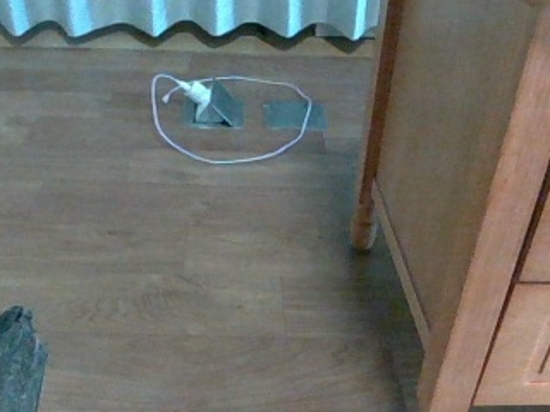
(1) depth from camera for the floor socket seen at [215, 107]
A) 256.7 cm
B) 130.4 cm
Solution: B) 130.4 cm
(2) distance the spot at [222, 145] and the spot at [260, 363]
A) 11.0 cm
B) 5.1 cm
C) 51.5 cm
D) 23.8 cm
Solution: C) 51.5 cm
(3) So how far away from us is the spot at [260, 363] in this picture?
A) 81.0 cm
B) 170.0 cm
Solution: A) 81.0 cm
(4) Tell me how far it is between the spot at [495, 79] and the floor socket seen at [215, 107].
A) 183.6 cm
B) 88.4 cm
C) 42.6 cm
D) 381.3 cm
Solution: B) 88.4 cm
